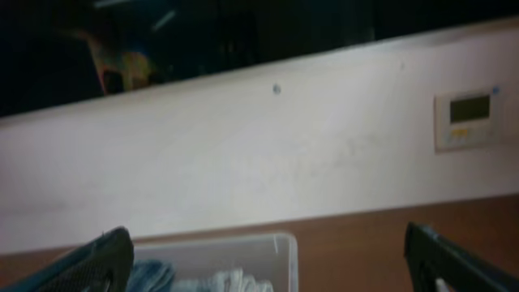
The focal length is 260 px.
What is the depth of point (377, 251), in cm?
51.3
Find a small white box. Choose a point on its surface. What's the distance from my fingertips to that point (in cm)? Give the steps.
Where the fingertips would meet: at (256, 241), depth ~ 9.5 cm
Small white box: at (465, 119), depth ~ 56.2 cm
Forward = object depth - fingertip depth = 56.2 - 9.5 = 46.7 cm
Right of the fingertips ~ 45.0 cm
Down from the fingertips ~ -9.0 cm
Total distance = sqrt(forward**2 + right**2 + down**2) = sqrt(46.7**2 + 45.0**2 + (-9.0)**2) = 65.5 cm
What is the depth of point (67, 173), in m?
0.714
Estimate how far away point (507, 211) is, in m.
0.554
